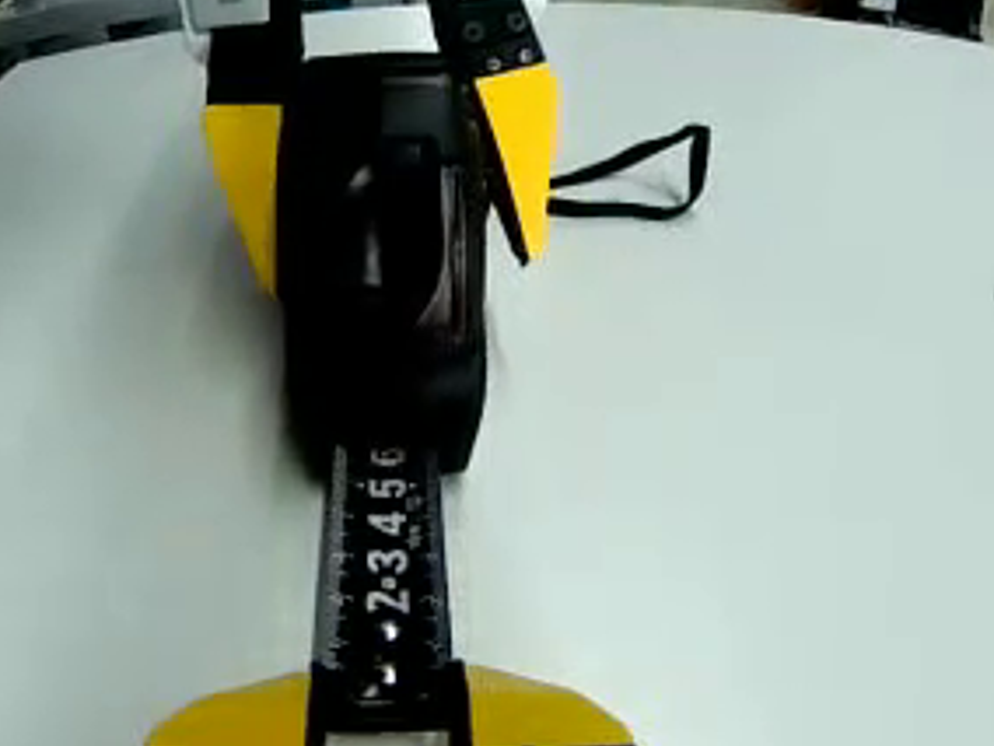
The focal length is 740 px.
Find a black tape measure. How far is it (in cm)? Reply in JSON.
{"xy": [386, 600], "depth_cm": 13.1}
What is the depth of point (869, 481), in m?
0.158
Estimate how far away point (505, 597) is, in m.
0.146
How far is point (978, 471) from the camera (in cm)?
15.4
